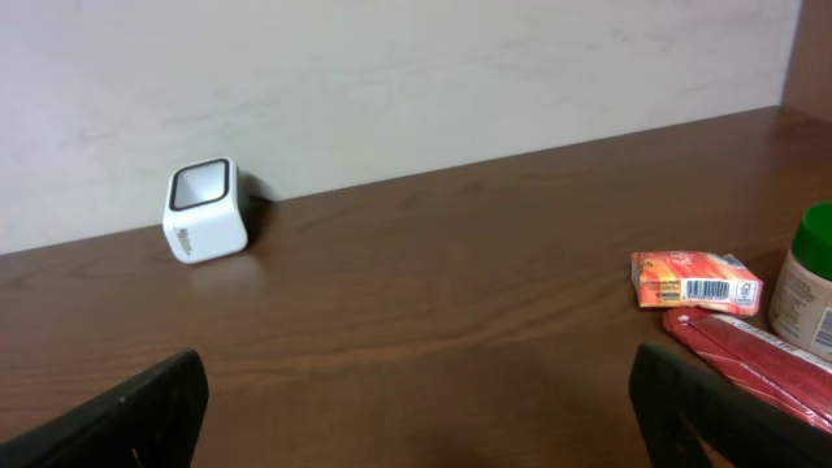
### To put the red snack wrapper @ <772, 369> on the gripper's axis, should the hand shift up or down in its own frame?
Down

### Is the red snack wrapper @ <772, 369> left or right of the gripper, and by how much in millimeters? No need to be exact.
Right: 205 mm

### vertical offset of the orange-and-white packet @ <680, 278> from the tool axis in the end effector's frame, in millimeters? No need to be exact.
Down: 79 mm

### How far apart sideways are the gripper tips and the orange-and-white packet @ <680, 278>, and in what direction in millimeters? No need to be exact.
Right: 186 mm

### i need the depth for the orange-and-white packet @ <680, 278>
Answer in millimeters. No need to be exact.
292 mm

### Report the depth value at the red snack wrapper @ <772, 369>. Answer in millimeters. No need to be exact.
238 mm

